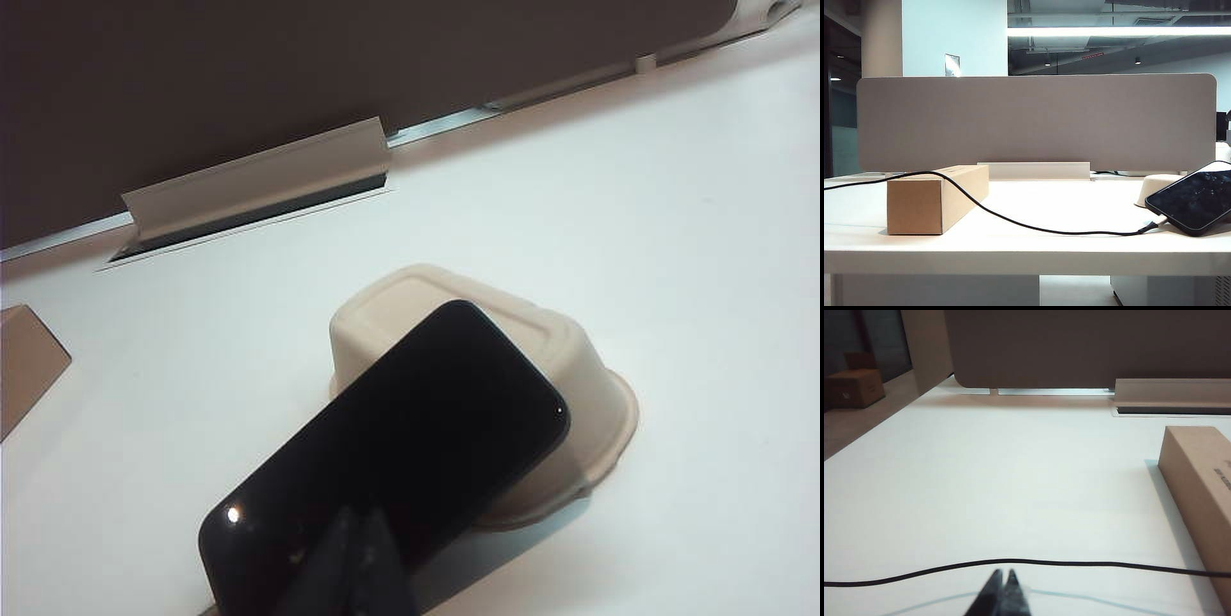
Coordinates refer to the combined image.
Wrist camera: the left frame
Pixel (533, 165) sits 0.577 m from the camera.
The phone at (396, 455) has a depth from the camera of 0.238 m.
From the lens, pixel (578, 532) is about 0.243 m away.
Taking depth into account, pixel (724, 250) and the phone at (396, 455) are 0.258 m apart.
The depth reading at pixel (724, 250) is 0.368 m.
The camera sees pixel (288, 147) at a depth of 0.733 m.
